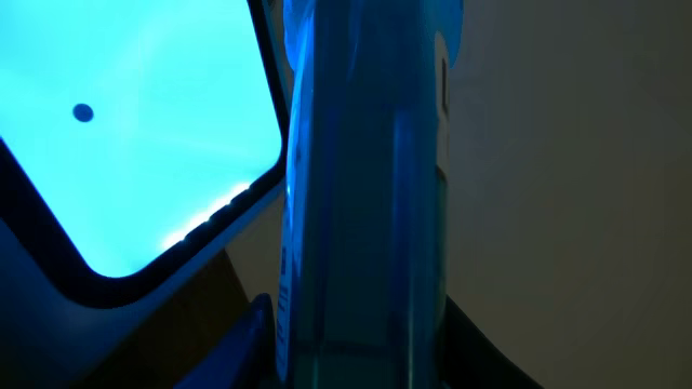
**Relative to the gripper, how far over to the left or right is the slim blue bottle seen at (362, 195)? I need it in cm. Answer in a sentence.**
With respect to the gripper tips, the lateral displacement of the slim blue bottle seen at (362, 195) is 0.4 cm right.

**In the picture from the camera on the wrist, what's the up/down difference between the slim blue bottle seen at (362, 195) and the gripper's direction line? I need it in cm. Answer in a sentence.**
To bring the jaws onto the slim blue bottle seen at (362, 195) vertically in the wrist view, the gripper should travel 4.3 cm up.

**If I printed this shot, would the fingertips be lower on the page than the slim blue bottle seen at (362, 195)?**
Yes.

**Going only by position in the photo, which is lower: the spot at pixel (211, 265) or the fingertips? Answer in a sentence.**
The fingertips are lower in the photo.

